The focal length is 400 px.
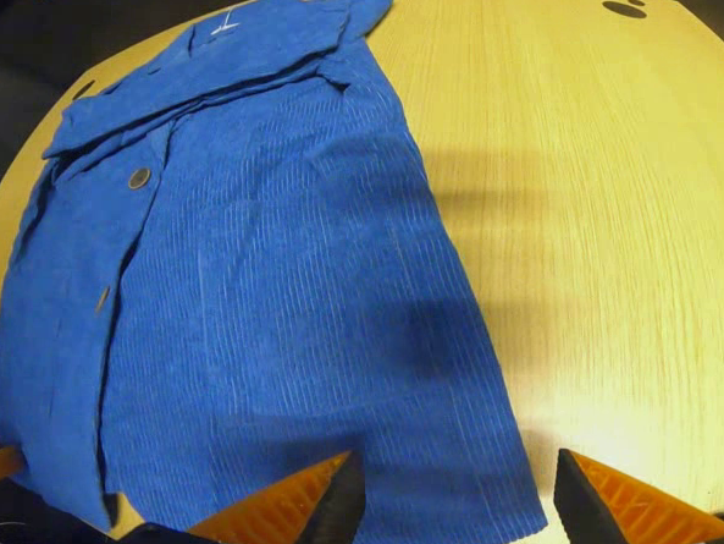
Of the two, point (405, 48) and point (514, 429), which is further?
point (405, 48)

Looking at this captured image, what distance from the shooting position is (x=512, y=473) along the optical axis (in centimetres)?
14.5

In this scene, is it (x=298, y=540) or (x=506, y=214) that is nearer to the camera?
(x=298, y=540)

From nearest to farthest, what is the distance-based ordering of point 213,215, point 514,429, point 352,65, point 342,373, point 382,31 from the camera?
point 514,429
point 342,373
point 213,215
point 352,65
point 382,31

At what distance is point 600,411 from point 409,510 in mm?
106

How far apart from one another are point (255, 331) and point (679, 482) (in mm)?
241

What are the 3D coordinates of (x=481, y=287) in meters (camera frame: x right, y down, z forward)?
(0.059, 0.009, 0.187)

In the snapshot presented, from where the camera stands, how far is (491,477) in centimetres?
14.6

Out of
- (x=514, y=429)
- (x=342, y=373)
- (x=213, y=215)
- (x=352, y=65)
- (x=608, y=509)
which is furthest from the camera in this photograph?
(x=352, y=65)

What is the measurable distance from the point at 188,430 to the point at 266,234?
0.432ft

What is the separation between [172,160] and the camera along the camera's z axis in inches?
10.56

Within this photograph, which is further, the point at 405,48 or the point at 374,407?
the point at 405,48

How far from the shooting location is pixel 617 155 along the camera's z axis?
20.3 cm

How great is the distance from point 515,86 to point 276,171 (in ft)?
0.608

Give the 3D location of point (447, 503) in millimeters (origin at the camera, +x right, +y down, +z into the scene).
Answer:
(34, 118, 144)

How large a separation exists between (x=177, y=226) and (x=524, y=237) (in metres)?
0.210

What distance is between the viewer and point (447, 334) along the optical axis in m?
0.178

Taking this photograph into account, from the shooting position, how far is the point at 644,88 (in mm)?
226

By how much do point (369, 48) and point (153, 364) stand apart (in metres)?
0.310

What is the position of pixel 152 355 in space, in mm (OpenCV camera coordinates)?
(-127, 50, 203)

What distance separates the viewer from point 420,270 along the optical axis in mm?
194

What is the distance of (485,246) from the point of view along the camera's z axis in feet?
0.644

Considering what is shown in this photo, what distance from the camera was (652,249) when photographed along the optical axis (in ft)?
0.565
